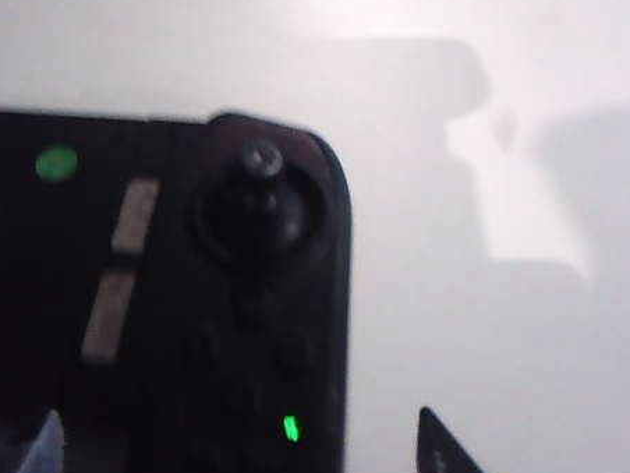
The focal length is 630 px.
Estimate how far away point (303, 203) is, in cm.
13.8
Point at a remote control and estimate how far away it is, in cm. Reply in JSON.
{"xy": [140, 278], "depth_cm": 13.4}
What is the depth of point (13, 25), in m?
0.225
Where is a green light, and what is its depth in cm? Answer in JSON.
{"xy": [56, 162], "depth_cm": 15.9}
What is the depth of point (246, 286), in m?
0.128
